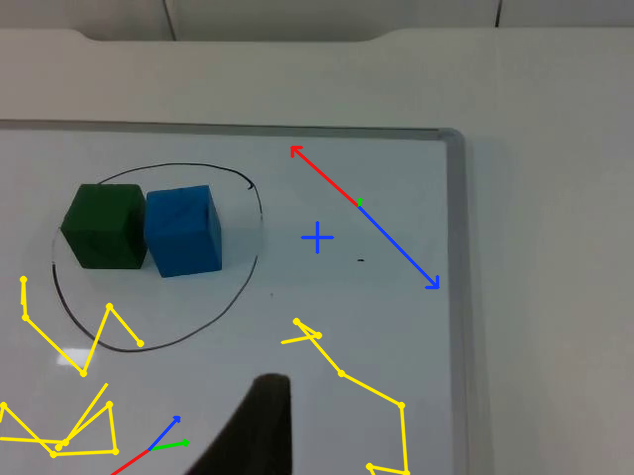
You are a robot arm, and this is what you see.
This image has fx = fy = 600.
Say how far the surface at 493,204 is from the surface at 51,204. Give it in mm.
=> 394 millimetres or so.
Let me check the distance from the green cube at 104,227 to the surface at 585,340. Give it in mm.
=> 359 millimetres or so.
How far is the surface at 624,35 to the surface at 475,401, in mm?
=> The distance is about 493 millimetres.
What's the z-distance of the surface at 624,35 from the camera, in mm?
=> I'd say 669 millimetres.
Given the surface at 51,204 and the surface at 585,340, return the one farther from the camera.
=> The surface at 51,204 sits farther back.
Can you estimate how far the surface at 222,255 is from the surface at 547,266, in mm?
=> Roughly 257 millimetres.
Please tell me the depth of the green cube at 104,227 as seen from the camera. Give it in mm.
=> It's roughly 458 millimetres from the lens.
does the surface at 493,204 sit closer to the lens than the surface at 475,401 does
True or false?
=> False
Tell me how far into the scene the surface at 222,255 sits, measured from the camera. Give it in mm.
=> Approximately 496 millimetres.
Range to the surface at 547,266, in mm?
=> About 470 millimetres.
